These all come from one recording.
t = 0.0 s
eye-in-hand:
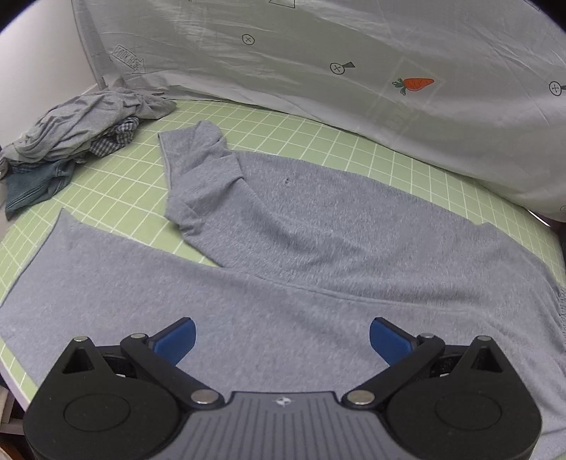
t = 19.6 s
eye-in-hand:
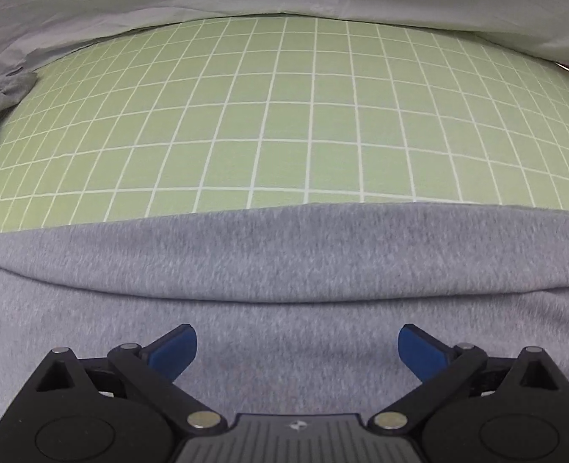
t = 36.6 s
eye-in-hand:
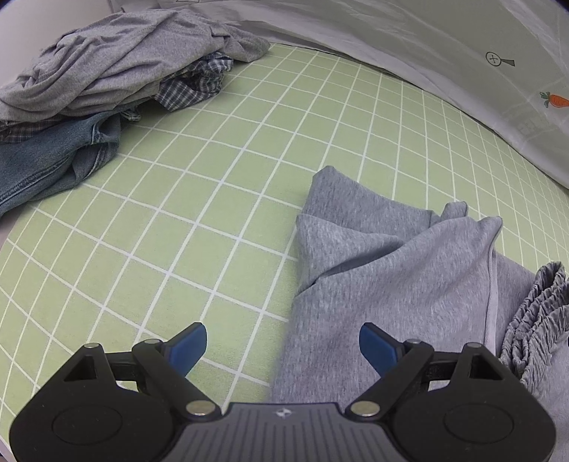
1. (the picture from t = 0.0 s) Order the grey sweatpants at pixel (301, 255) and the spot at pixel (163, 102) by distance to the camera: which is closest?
The grey sweatpants at pixel (301, 255) is the nearer one.
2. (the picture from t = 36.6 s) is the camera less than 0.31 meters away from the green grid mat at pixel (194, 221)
Yes
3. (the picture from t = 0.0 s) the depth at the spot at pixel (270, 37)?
Approximately 0.361 meters.
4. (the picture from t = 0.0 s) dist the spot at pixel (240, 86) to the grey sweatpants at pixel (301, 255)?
Just about 0.434 meters.
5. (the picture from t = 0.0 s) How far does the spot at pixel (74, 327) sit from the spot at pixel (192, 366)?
approx 0.161 meters
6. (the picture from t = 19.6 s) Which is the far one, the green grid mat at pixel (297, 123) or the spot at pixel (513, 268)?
The green grid mat at pixel (297, 123) is farther.
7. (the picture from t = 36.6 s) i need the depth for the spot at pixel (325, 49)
It's about 0.404 meters away.
